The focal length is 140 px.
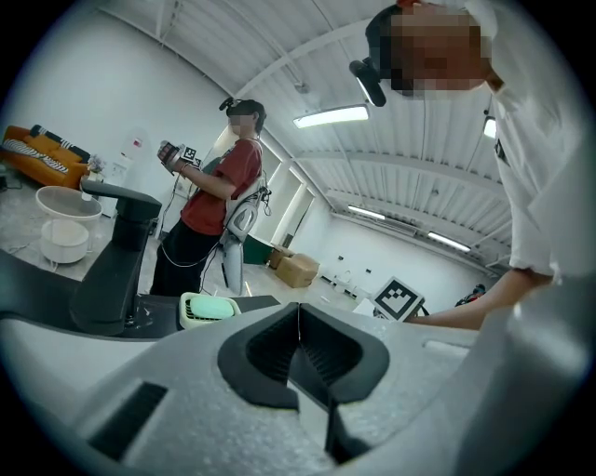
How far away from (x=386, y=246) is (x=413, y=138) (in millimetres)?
3729

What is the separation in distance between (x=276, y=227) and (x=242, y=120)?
349.9cm

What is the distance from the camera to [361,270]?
463.0cm

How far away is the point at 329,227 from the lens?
563.4 cm

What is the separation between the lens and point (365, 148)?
2.135m

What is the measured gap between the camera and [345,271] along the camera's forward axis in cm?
490.4

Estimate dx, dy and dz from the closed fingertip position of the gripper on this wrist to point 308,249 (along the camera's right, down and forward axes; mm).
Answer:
(404, 530, 5131)

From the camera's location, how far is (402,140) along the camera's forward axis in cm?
155.4

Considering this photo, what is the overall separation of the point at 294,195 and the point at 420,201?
3.309 metres

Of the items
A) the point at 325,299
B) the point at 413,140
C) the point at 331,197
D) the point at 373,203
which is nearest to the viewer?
the point at 413,140

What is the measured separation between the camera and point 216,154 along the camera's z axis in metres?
2.275

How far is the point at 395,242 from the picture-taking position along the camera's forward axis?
13.888 ft

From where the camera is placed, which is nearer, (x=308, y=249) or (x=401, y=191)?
(x=401, y=191)

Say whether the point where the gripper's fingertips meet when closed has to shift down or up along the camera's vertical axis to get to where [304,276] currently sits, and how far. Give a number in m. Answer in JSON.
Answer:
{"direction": "down", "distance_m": 0.874}

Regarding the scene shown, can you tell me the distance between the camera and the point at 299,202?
425.4 centimetres

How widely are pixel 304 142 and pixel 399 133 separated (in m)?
1.961

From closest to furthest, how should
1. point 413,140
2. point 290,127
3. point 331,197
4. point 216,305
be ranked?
point 216,305
point 413,140
point 290,127
point 331,197

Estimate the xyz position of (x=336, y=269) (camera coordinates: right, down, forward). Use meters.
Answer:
(1.462, 1.321, 5.099)

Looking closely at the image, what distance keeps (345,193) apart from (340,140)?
2.259 m

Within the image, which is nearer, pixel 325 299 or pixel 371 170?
pixel 371 170

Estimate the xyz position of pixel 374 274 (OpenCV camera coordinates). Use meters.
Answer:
(2.632, 1.393, 4.362)

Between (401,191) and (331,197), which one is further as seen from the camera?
(331,197)

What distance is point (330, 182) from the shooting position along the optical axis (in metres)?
4.075

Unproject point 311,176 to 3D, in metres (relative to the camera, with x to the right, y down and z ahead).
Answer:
(0.396, -1.674, 3.869)

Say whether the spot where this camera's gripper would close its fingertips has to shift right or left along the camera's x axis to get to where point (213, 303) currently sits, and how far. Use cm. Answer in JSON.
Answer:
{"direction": "left", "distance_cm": 17.7}

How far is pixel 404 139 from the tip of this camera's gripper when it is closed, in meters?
2.526

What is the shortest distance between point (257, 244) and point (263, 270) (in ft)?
1.899
